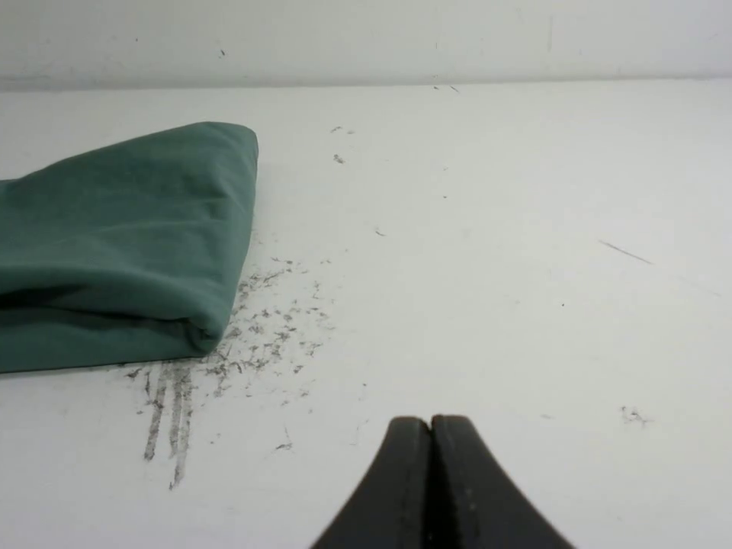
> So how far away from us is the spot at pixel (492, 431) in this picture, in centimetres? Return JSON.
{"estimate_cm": 30.7}
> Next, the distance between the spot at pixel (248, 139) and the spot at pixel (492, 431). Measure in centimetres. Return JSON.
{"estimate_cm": 29.4}
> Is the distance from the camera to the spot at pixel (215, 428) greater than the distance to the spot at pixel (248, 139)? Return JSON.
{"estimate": false}
